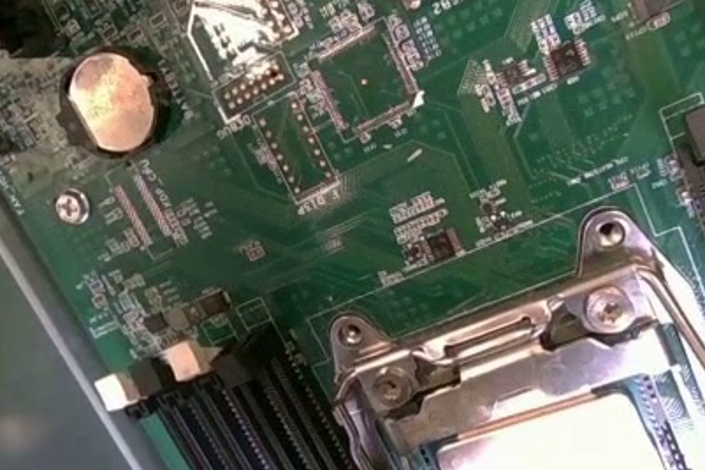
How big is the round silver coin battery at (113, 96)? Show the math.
Real size ~ 2.1 cm
Edge pixels: (89, 55), (141, 145)
Size in the image = sqrt((141 - 89)**2 + (145 - 55)**2) = 104 px
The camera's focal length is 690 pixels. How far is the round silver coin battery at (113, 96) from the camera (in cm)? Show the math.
Depth = focal length * real size / size in the image = 690 * 2.1 / 104 = 13.9 cm
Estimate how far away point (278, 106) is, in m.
0.14
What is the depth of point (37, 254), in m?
0.17
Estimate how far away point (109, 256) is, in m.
0.16
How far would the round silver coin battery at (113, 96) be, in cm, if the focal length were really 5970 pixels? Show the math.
Depth = focal length * real size / size in the image = 5970 * 2.1 / 104 = 120.5 cm
